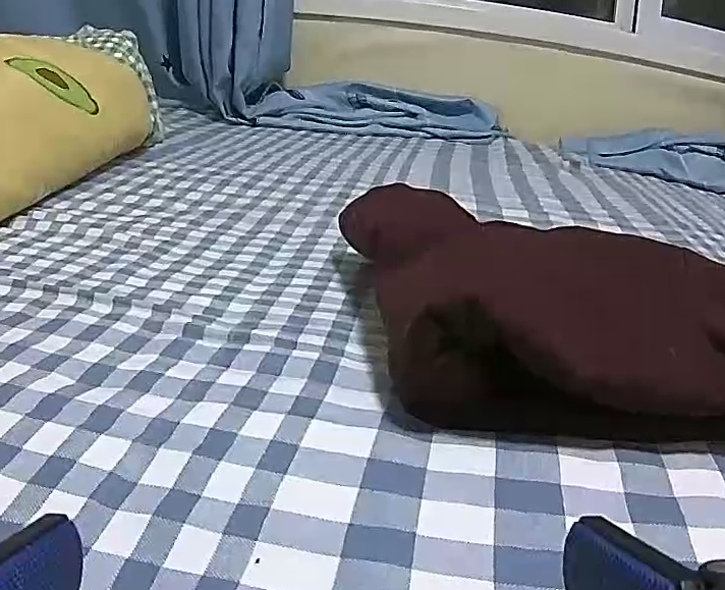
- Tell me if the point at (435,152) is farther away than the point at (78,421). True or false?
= true
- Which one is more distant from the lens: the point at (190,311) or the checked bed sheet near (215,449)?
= point at (190,311)
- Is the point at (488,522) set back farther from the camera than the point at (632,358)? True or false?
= false
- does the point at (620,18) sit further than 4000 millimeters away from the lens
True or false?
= false
